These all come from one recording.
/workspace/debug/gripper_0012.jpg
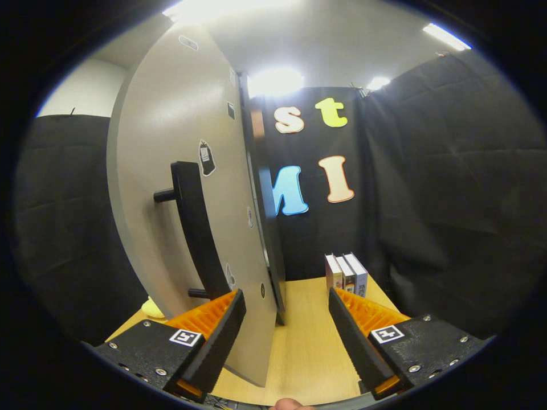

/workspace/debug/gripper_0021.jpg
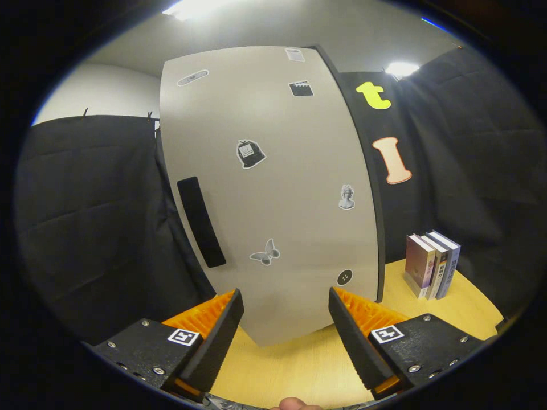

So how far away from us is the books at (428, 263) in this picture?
36.8 centimeters.

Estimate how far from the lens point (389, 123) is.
81.3 centimeters.

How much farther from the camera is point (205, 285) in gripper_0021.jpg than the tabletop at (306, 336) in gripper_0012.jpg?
56.5 centimeters.

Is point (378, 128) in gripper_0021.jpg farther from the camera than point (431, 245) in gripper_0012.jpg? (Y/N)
Y.

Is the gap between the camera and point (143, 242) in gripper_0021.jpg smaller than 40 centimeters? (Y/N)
N.

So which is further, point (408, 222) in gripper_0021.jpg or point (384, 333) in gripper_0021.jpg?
Point (408, 222) in gripper_0021.jpg.

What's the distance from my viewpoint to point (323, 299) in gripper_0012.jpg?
65.7 centimeters.

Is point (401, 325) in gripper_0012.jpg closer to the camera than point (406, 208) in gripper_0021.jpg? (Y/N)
Y.

